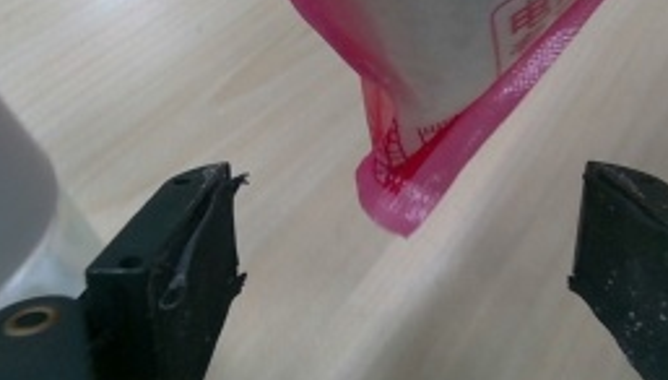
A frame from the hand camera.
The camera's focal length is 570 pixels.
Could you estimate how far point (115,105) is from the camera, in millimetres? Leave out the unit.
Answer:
228
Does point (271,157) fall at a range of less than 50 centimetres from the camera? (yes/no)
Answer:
Yes.
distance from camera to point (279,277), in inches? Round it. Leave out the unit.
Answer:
6
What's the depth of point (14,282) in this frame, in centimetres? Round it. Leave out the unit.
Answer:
9
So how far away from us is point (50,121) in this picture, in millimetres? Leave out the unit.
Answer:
226
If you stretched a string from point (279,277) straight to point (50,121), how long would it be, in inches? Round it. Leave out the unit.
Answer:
5
